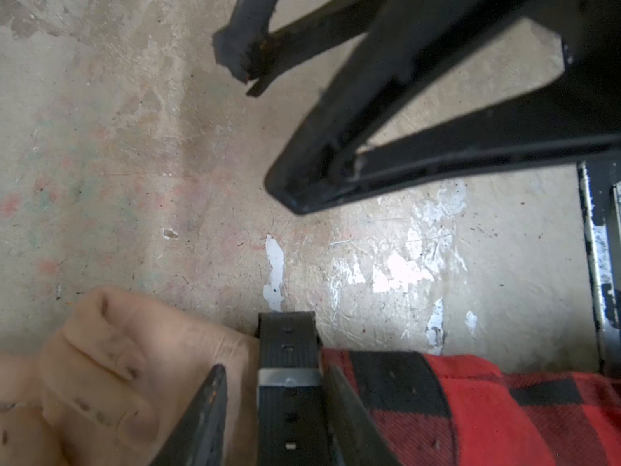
Q: Now determine: point (134,420) or point (10,268), which is farther from the camera?
A: point (10,268)
Q: Work out how far point (422,274) is from the camera's viewpoint. Use centimetres.
A: 17.6
Q: What is the distance between the camera and point (155,424)? Use centimetres.
A: 9.5
